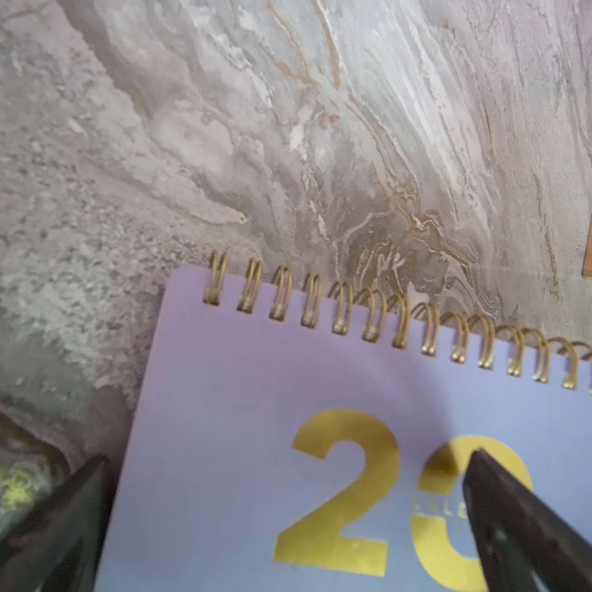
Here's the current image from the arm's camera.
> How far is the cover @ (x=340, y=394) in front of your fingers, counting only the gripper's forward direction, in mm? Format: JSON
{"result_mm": 11}
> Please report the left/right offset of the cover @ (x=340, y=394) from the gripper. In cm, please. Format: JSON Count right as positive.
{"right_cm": 1.3}
